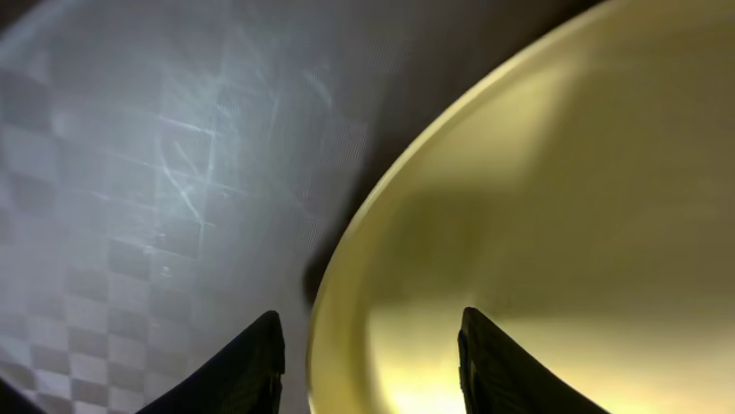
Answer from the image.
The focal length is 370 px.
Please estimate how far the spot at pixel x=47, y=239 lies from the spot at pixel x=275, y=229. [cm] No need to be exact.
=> 7 centimetres
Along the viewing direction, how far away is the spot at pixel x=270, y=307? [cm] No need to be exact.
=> 11 centimetres
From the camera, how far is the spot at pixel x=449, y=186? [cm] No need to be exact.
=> 9 centimetres
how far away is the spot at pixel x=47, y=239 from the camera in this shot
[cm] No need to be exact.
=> 10 centimetres
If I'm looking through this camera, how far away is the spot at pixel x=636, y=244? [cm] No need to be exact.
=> 10 centimetres
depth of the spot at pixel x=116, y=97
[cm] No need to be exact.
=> 9 centimetres
